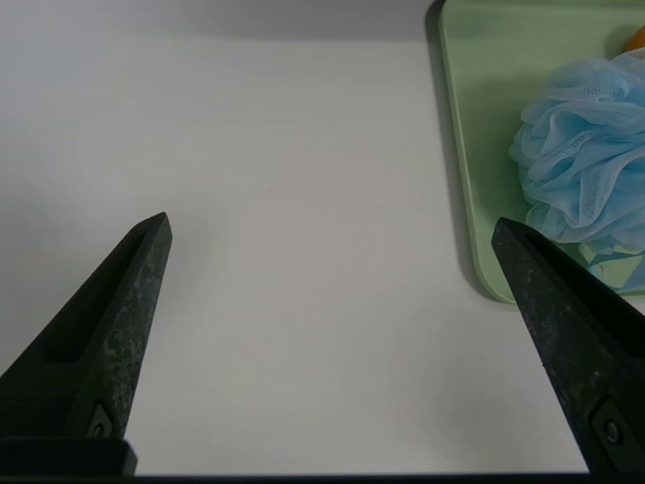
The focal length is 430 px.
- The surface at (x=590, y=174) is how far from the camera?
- Around 10.7 in.
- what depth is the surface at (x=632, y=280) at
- Around 12.2 in.
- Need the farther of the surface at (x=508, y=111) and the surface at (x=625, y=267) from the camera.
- The surface at (x=508, y=111).
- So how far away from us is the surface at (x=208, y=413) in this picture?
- Around 10.8 in.
